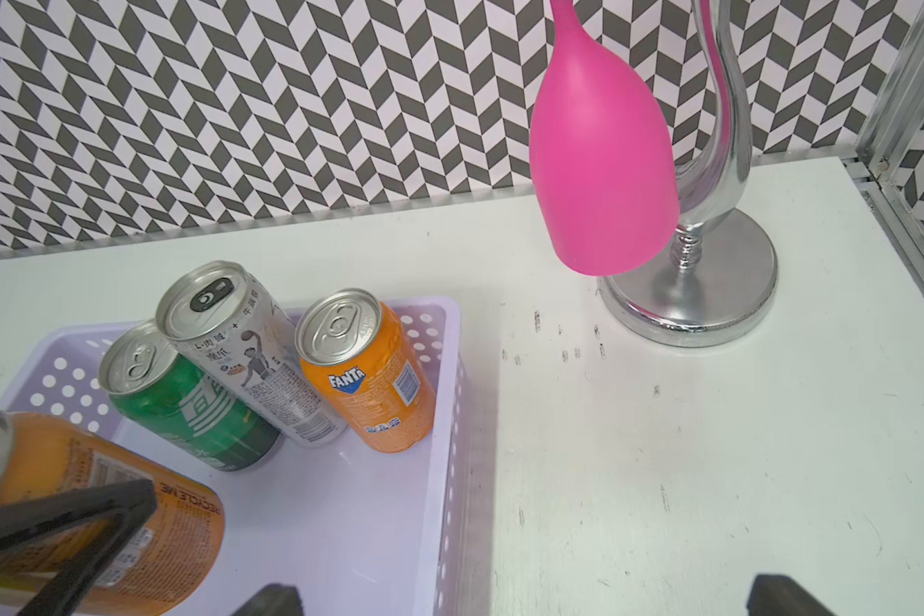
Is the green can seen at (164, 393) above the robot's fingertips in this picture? Yes.
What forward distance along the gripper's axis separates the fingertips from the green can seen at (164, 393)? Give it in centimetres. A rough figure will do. About 17 centimetres.
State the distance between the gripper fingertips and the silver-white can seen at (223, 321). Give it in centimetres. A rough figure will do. About 23 centimetres.
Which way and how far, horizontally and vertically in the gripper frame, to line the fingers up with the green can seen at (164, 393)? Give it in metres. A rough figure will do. Left 0.21 metres, down 0.07 metres.
